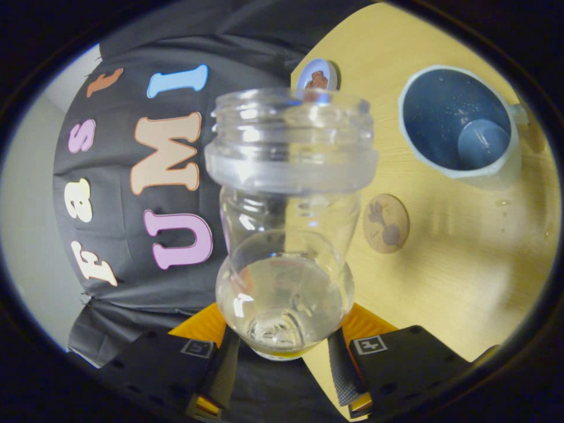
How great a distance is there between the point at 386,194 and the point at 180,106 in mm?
827

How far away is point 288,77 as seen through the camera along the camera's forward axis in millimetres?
640

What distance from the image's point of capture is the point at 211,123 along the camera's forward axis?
650 millimetres

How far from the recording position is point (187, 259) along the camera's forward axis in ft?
2.447

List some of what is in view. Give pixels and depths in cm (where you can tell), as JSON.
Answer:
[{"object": "round brown coaster", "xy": [386, 223], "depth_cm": 23.6}, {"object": "blue cup", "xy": [456, 123]}, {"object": "clear plastic bottle", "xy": [286, 234]}, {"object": "wooden table", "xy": [468, 282]}]

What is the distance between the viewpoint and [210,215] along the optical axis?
28.92 inches

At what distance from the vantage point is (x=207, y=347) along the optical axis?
5.9cm

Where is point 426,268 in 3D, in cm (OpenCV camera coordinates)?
(16.5, 7.2, 16.4)

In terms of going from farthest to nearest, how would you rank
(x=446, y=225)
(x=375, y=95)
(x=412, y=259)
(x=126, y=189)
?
(x=126, y=189) > (x=375, y=95) > (x=412, y=259) > (x=446, y=225)

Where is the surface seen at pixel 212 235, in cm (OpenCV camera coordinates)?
(-28.4, 11.3, 75.2)

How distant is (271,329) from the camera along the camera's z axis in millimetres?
77

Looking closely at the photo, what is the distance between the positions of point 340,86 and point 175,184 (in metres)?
0.678

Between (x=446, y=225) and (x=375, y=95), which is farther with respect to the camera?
(x=375, y=95)

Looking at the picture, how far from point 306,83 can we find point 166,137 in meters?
0.574

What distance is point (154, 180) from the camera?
651 millimetres

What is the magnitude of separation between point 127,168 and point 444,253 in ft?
3.259

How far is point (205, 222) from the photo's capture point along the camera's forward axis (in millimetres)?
732

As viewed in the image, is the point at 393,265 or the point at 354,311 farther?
the point at 393,265
